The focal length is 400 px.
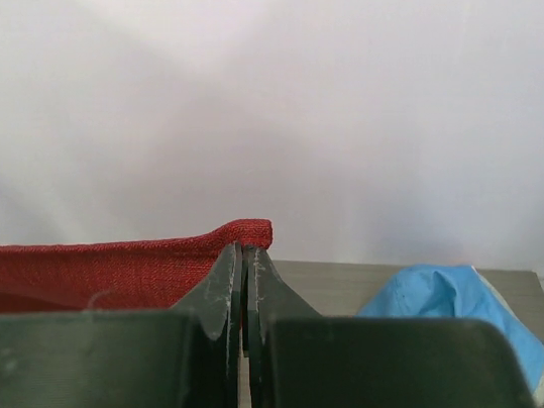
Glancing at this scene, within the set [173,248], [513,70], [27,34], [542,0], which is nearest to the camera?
[173,248]

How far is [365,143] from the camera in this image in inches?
22.28

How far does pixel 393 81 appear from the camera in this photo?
49.6 cm

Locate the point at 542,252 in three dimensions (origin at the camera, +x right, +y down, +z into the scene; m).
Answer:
(0.443, 0.080, 0.661)

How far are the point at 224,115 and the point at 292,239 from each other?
0.904 ft

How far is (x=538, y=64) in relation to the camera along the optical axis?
45.7 centimetres

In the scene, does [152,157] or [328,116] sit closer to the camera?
[328,116]

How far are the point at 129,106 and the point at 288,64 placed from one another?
0.815 feet

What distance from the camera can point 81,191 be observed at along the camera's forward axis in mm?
733

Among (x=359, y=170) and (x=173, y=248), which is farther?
(x=359, y=170)

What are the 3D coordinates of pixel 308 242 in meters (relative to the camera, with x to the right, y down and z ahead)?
(0.066, 0.072, 0.734)

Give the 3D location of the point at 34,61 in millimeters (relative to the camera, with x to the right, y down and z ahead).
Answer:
(-341, -206, 552)

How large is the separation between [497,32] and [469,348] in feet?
1.665

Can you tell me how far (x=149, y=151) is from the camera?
25.12 inches

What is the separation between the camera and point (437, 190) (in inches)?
23.79

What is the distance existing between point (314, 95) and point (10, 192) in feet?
2.115

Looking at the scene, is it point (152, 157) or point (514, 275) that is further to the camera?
point (514, 275)

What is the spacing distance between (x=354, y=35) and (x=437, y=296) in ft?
1.144

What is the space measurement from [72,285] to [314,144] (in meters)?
0.460

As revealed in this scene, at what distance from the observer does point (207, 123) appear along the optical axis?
58.3cm

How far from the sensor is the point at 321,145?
0.580 meters

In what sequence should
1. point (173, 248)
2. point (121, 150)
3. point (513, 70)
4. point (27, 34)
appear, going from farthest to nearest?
point (121, 150), point (27, 34), point (513, 70), point (173, 248)

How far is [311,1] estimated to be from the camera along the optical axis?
1.463ft
